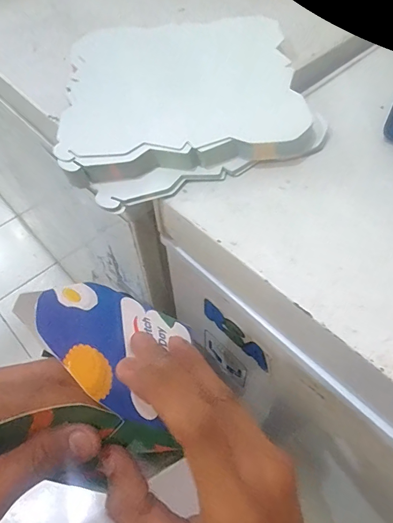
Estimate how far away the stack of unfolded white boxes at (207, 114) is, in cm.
42.7
